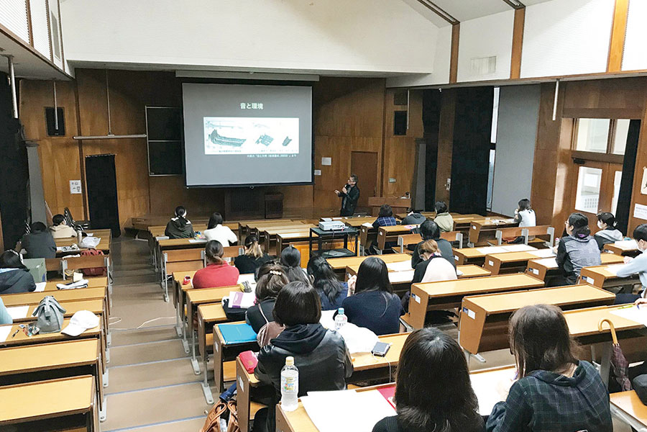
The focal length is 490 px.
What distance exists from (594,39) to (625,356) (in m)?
4.81

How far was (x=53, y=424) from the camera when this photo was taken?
9.23 feet

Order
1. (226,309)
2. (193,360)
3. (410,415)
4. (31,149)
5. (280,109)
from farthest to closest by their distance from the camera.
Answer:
(280,109) → (31,149) → (193,360) → (226,309) → (410,415)

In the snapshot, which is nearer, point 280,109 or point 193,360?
point 193,360

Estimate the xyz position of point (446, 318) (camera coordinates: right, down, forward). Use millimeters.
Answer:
(1201, 998, 4789)

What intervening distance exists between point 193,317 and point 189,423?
0.97 m

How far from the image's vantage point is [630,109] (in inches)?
281

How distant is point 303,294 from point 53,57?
19.4 feet

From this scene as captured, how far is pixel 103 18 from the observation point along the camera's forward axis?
775cm

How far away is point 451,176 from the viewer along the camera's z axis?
11.2 meters

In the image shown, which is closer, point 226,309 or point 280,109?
point 226,309

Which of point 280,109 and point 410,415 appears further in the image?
point 280,109

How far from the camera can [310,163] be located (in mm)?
10977

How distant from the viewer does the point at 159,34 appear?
808cm

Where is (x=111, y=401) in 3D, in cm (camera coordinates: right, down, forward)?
(-172, 150, 398)

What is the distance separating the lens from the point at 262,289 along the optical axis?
11.3ft

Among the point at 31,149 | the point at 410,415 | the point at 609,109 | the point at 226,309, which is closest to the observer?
the point at 410,415

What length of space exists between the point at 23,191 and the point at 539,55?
8823 millimetres

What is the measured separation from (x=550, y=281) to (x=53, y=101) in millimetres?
9177

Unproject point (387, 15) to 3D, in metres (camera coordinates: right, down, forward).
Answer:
(1.22, -3.80, 9.33)

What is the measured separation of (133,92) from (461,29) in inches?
266

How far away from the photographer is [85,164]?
32.2 ft

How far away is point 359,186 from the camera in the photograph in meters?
12.2
